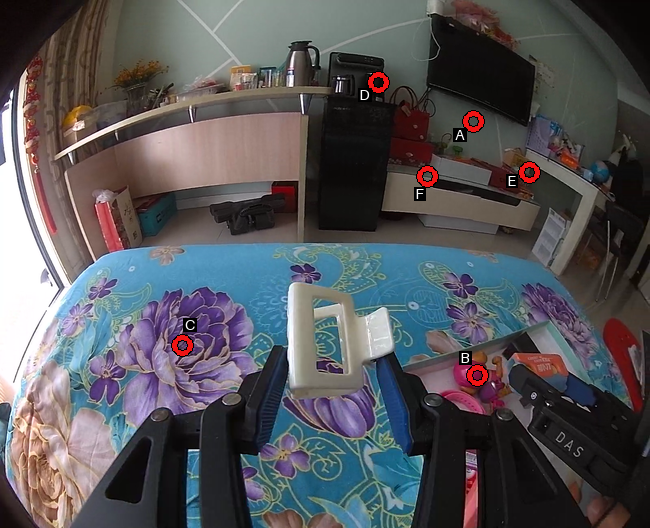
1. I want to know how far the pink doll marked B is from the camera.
approx. 21.3 cm
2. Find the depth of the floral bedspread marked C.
approx. 25.3 cm
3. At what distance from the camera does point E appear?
approx. 141.5 cm
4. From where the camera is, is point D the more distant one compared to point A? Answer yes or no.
no
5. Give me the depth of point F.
approx. 120.1 cm
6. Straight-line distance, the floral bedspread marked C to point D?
approx. 133.4 cm
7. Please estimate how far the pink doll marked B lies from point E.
approx. 219.4 cm
